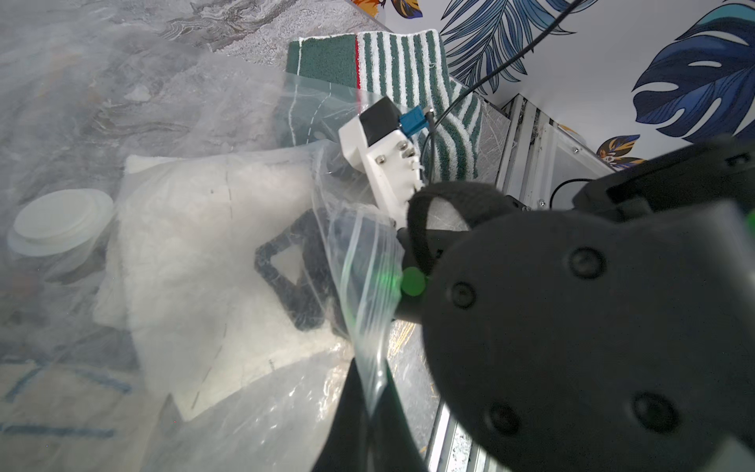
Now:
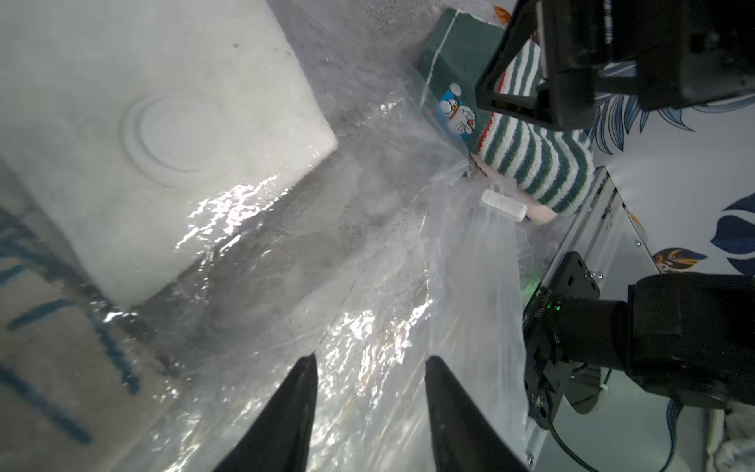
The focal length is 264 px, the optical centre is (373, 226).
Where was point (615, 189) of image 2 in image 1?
[537, 110]
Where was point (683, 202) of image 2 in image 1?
[597, 97]
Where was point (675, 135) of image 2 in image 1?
[565, 42]
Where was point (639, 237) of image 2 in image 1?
[576, 143]
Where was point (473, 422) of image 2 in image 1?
on the gripper
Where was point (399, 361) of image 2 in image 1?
hidden
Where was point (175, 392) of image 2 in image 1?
out of view
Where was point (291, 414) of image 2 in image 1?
on the gripper
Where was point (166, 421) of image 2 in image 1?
out of view
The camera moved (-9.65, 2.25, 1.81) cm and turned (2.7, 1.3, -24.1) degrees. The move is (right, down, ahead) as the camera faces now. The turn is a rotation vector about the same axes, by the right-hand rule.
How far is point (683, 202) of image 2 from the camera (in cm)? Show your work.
In image 1: (597, 97)
Lens distortion: small, but non-square pixels can throw off triangulation
Depth by eye ≈ 41.2 cm
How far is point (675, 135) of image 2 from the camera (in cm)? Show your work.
In image 1: (565, 42)
Lens distortion: small, but non-square pixels can throw off triangulation
Depth by eye ≈ 38.0 cm
